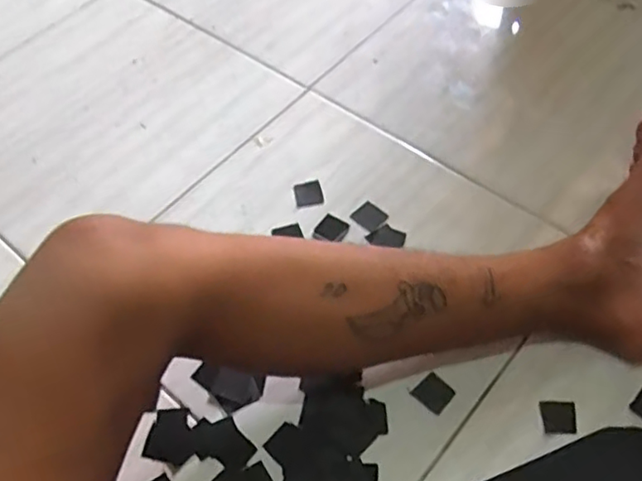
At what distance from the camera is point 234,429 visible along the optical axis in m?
0.542

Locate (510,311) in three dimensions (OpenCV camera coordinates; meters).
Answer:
(0.169, 0.064, 0.529)

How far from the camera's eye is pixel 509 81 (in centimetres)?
79.7

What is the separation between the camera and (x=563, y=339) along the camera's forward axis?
573 mm

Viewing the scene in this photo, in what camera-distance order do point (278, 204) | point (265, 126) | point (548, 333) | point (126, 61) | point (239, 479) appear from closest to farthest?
point (239, 479) → point (548, 333) → point (278, 204) → point (265, 126) → point (126, 61)

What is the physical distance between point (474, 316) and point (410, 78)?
1.329 ft

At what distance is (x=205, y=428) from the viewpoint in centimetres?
54.4

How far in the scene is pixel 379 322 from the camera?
49.1 centimetres

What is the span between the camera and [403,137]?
76.2 centimetres

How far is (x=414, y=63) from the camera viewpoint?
82.6 centimetres

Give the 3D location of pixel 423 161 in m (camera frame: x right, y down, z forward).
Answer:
(0.123, -0.095, 0.715)

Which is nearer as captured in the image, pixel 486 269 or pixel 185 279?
pixel 185 279

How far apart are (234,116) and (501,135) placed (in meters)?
0.338

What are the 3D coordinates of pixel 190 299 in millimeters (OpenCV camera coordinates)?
(-96, 44, 437)

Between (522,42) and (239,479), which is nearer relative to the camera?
(239,479)

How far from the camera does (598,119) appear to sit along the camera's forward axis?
0.748m

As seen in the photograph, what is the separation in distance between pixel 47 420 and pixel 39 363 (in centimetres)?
4.2

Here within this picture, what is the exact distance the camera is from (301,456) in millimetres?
525

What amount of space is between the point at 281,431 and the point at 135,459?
13.5cm

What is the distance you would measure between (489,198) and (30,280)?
492 mm

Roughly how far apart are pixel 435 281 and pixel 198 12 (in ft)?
2.045

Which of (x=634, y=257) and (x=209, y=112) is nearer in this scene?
(x=634, y=257)

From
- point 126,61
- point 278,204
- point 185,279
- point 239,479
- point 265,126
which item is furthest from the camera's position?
point 126,61
